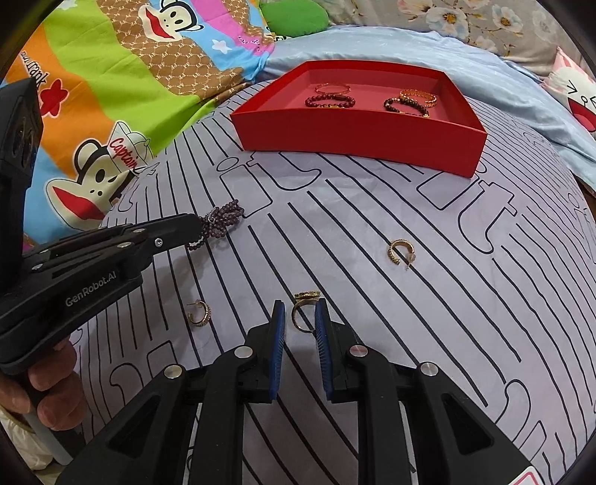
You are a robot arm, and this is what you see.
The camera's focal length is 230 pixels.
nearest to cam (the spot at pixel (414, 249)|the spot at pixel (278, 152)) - The spot at pixel (414, 249)
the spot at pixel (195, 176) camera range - 0.234 m
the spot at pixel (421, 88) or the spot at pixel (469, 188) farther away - The spot at pixel (421, 88)
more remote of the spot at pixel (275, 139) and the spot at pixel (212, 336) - The spot at pixel (275, 139)
